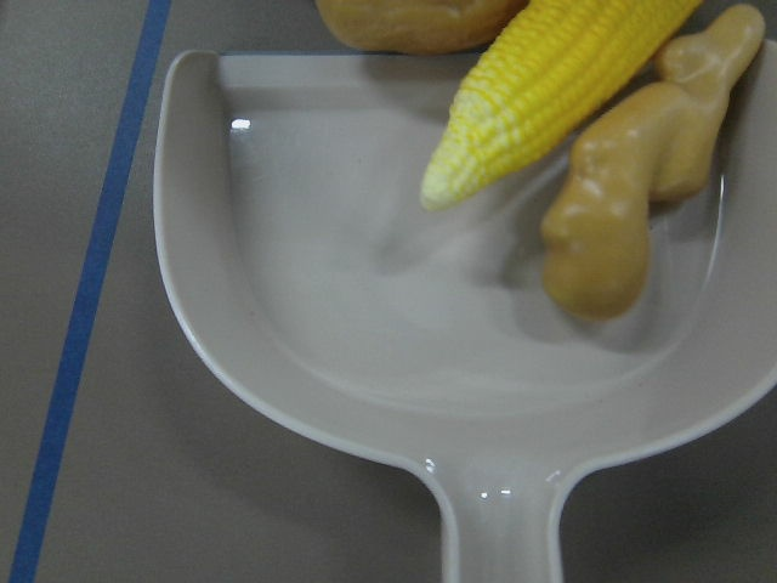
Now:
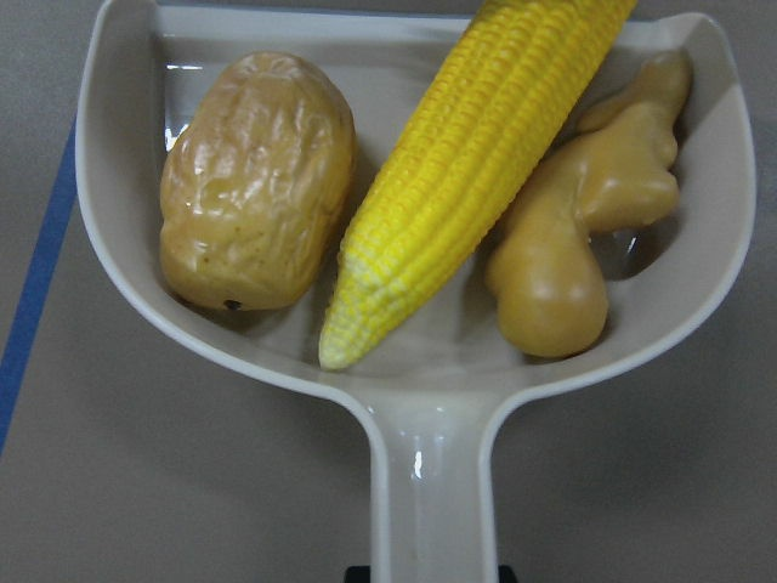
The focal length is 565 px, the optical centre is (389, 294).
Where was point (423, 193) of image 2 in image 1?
moved
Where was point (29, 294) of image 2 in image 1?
[70, 352]
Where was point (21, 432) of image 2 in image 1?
[68, 489]
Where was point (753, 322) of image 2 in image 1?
out of view
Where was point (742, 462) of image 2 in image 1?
out of view
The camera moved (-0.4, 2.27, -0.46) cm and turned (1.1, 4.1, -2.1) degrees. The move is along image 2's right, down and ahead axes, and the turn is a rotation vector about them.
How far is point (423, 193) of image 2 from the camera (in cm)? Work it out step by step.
Match in image 1: it moved, so can't triangulate
Depth ≈ 18.4 cm
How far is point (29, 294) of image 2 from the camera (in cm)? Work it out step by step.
Match in image 1: (70, 352)
Lens distortion: small
Corrected for the turn = (70, 352) rotated by (-1.1, -4.1, 2.1) degrees = (11, 353)
Disparity in y = 353 - 294 = 59 px
Pixels from centre = 353 - 294 = 59 px
Depth = (focal length · move down - pixels from centre · move ahead) / disparity = (565 · 2.27 - 59 · (-0.46)) / 59 = (1282.55 - (-27.14)) / 59 = 1309.69 / 59 = 22.2 cm
